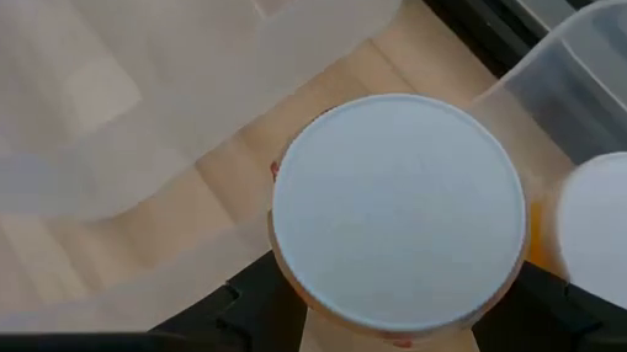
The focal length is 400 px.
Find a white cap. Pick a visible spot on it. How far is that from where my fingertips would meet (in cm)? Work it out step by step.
Where the fingertips would meet: at (389, 249), depth ≈ 10.9 cm
White cap: at (398, 213), depth ≈ 6.8 cm
Ahead = object depth - fingertip depth = 6.8 - 10.9 = -4.1 cm
Right of the fingertips ≈ -0.3 cm
Down from the fingertips ≈ -1.3 cm
Straight-line distance = √(ahead² + right² + down²) = √((-4.1)² + (-0.3)² + (-1.3)²) = 4.3 cm
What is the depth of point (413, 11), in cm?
18.9
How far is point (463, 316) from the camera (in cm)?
6.3
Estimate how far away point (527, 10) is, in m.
0.17
